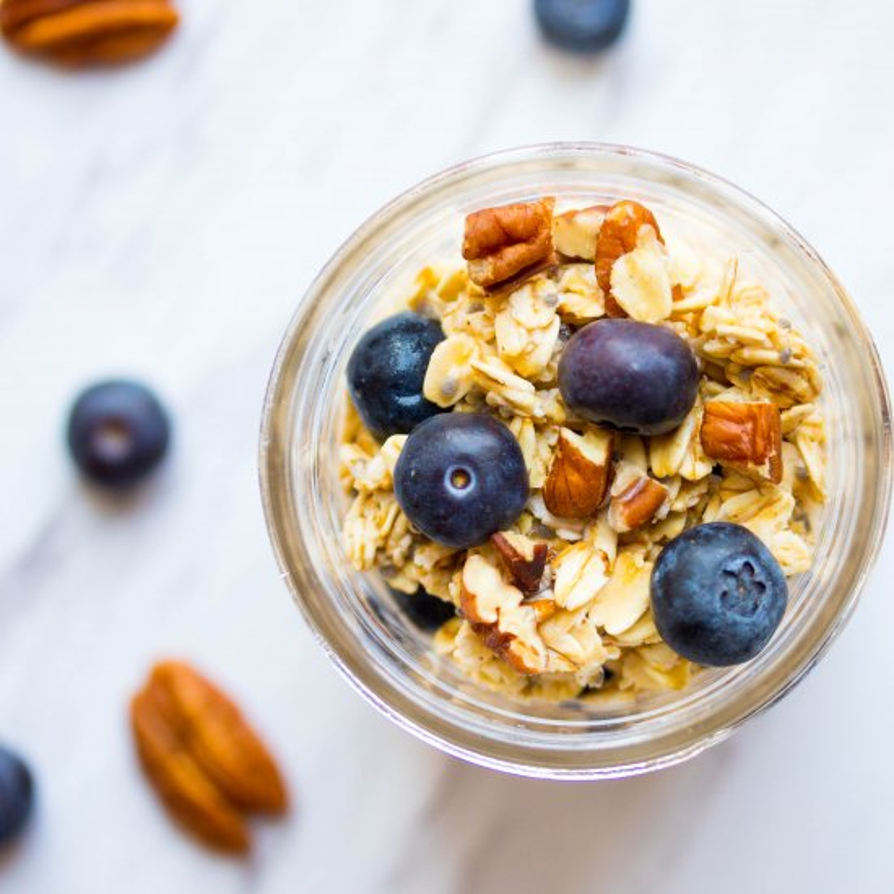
[request] Could you estimate how far the blueberry near 629,376 is from the camera?
[reply] 208 mm.
[request] Could you estimate how far the pecan piece in oats near 503,616 is from the camera?
[reply] 216 mm.
[request] Could you estimate how far the nut piece near 203,756 is from the camera?
[reply] 281 mm.
[request] Could you estimate how far the overnight oats in jar near 585,451 is from the camera?
[reply] 216 mm.
[request] Could you estimate how far point 668,709 is from the camera?
[reply] 240 mm.
[request] Could you estimate how far point 54,252 is from the camera?
[reply] 284 mm.
[request] How far away does point 881,114 sit from the point where this was shot?
[reply] 268 mm.
[request] From where this photo was taken, how far away is point 176,473?
[reply] 281 mm.
